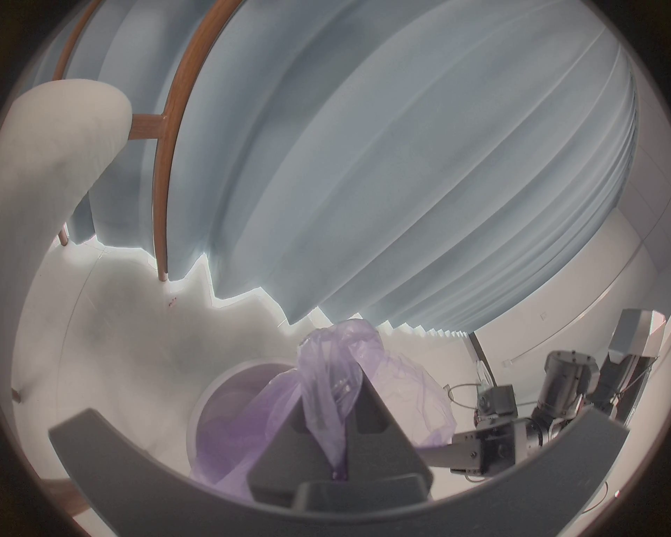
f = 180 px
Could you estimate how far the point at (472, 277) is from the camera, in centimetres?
63.2 centimeters
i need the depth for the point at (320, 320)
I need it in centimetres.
64.2 centimeters
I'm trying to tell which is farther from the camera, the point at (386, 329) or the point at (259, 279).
The point at (386, 329)
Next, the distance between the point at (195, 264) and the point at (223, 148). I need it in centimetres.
37.4 centimeters
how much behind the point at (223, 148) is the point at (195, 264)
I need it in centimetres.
23.5 centimeters
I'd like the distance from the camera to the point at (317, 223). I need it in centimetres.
38.4 centimeters
